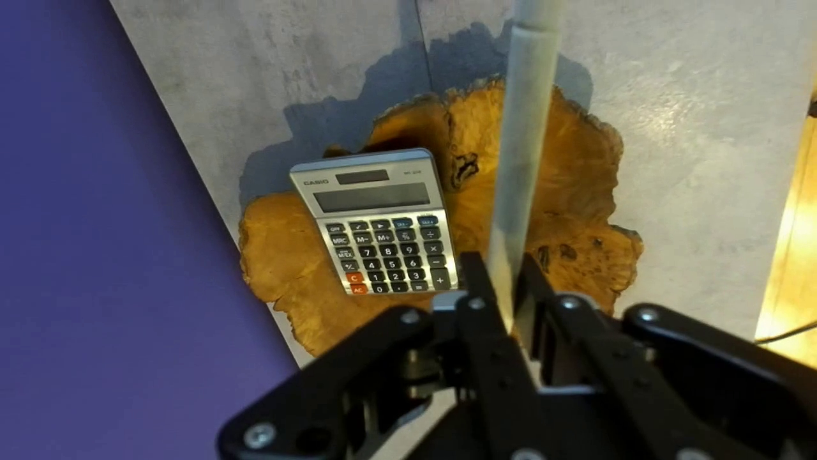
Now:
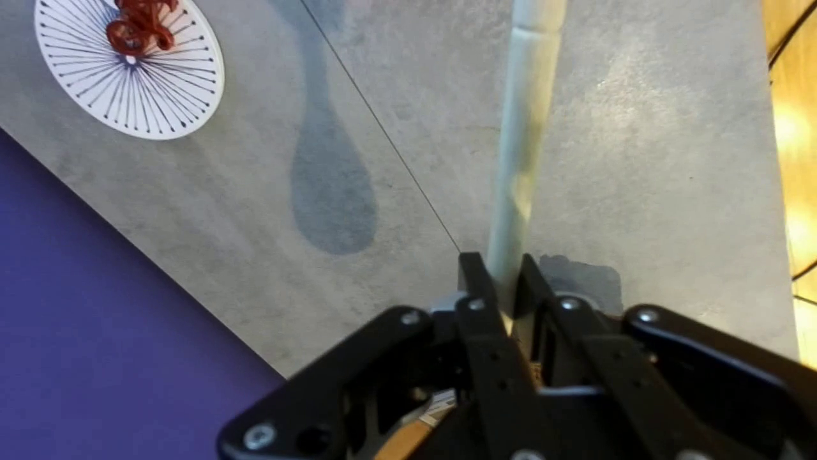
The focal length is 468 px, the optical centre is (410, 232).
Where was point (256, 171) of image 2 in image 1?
out of view
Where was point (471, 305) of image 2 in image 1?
on the gripper
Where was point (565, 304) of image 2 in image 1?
on the gripper
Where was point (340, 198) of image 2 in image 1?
out of view
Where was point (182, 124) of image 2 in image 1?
out of view
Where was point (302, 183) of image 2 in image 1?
out of view
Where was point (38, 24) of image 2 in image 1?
out of view
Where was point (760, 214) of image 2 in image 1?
[795, 38]
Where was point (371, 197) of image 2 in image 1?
out of view
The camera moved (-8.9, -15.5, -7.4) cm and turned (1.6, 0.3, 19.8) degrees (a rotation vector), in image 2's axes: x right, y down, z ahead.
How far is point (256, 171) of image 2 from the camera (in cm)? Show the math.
Same point in image 1: out of view, so can't triangulate
Depth by eye ≈ 33.8 cm
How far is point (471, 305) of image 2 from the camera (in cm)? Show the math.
Same point in image 1: it moves with the camera, so can't triangulate
Depth by eye ≈ 12.8 cm
